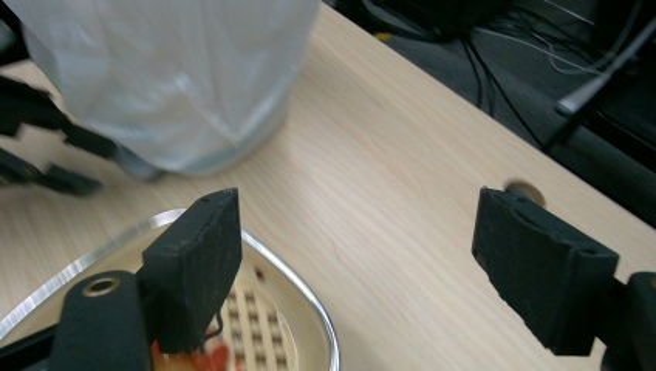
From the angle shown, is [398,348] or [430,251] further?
[430,251]

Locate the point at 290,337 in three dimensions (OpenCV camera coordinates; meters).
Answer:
(-0.021, 0.086, 0.189)

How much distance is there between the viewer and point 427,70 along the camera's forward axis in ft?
5.178

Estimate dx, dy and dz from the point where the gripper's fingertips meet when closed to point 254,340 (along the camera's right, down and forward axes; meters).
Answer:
(-0.049, 0.080, 0.074)

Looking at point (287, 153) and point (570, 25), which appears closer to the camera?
point (287, 153)

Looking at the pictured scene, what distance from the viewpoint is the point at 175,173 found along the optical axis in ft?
1.201

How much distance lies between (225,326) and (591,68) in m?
2.189

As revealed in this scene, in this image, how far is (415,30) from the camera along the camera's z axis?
1771 mm

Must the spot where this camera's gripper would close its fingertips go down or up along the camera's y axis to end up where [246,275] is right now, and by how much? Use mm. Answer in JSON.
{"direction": "down", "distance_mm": 49}

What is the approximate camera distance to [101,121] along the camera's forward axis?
0.279 m

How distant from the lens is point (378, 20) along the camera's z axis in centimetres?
178.1

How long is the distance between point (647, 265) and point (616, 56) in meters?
1.971

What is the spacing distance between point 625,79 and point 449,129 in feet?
2.825

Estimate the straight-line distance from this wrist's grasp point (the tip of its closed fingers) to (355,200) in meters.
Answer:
0.259

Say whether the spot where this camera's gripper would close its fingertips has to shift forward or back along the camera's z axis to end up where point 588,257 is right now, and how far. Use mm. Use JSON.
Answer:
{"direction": "back", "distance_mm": 52}

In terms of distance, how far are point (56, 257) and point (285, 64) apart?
27.2 centimetres

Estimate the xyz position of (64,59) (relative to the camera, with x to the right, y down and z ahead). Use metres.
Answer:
(-0.181, -0.087, 0.230)

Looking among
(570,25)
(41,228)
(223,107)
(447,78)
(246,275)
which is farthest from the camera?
(570,25)

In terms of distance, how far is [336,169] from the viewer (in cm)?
39.2

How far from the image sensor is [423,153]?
0.419 m

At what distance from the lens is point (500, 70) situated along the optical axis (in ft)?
5.372

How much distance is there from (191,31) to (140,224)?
20.0 centimetres

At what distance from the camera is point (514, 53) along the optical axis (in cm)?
173.2

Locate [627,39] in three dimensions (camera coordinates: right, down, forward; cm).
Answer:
(152.8, -74.4, 170.5)

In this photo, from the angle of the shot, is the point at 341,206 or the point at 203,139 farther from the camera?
the point at 341,206

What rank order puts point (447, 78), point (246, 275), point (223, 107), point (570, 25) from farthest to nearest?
point (570, 25), point (447, 78), point (223, 107), point (246, 275)

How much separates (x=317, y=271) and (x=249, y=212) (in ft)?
0.307
